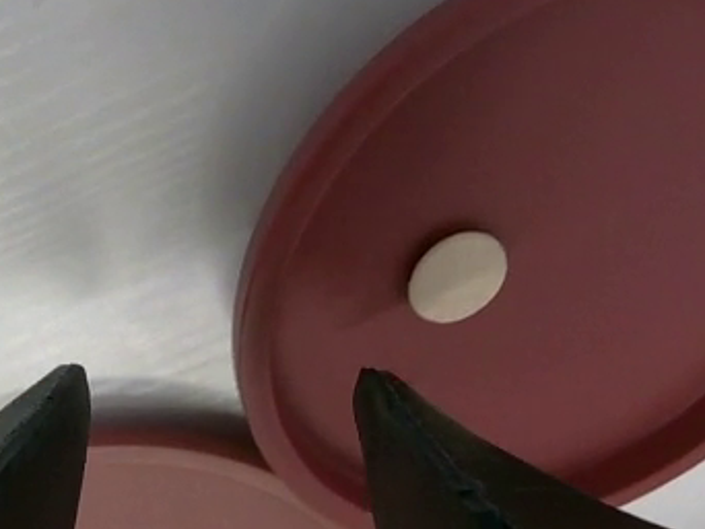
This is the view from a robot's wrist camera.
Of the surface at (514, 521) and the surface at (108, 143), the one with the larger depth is the surface at (108, 143).
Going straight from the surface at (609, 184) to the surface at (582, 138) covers 0.5in.
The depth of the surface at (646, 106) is 6.4in.
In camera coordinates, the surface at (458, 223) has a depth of 6.5in.
